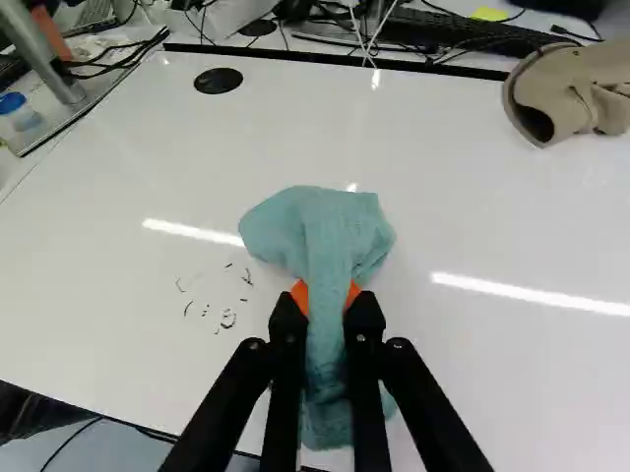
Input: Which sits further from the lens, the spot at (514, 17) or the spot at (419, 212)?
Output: the spot at (514, 17)
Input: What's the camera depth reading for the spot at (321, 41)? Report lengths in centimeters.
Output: 49.2cm
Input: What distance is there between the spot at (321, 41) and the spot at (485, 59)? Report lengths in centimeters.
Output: 33.7cm
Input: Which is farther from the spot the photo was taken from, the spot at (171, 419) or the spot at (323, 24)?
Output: the spot at (323, 24)
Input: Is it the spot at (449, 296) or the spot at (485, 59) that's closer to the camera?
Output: the spot at (449, 296)
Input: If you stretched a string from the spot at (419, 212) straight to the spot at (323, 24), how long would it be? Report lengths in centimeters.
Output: 51.5cm
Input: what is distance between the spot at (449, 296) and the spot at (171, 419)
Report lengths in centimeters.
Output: 27.3cm
